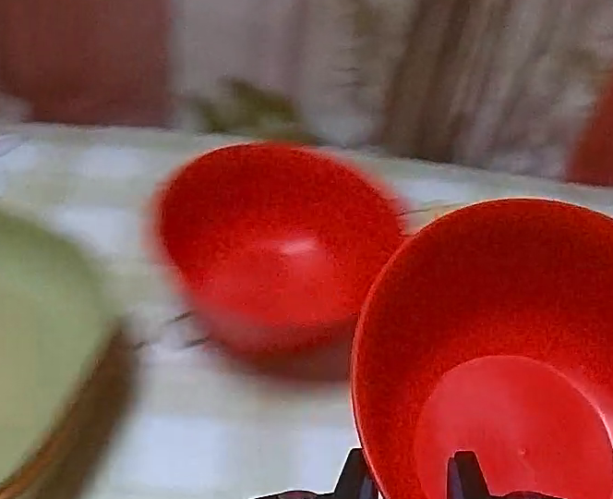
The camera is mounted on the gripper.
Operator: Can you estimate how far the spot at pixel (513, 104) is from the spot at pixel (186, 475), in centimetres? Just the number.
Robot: 33.8
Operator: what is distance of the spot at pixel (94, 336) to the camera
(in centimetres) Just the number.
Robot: 28.7
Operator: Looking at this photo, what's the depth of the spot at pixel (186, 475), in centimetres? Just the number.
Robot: 27.4
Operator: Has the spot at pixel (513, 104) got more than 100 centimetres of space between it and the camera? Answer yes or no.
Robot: No
